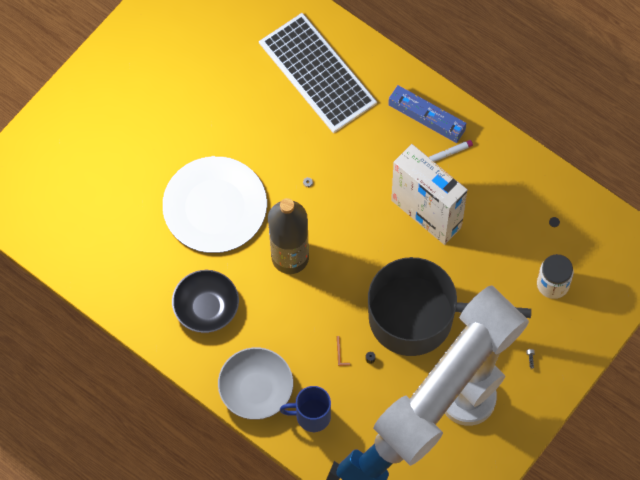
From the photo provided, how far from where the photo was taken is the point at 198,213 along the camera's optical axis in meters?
4.643

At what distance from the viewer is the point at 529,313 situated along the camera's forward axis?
439.5 centimetres

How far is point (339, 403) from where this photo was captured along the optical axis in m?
4.472

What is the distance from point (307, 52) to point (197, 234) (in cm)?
53.4

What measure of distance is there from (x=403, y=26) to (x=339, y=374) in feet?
5.241

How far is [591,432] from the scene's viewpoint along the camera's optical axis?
5323 millimetres

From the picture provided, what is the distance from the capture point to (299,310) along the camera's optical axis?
14.947 ft

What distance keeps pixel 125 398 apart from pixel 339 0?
4.425 feet

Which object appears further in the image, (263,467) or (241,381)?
(263,467)

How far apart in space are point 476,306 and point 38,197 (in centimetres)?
119.8

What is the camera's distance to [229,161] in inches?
184.12

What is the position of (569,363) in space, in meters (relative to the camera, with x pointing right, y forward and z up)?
(0.566, 4.503, -0.280)

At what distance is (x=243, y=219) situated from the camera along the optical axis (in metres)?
4.635

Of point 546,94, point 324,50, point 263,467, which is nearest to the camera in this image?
point 324,50

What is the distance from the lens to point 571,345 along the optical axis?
4519mm

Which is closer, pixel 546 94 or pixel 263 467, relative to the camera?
pixel 263 467

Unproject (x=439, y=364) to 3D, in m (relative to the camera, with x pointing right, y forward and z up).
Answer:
(0.242, 4.010, -0.252)
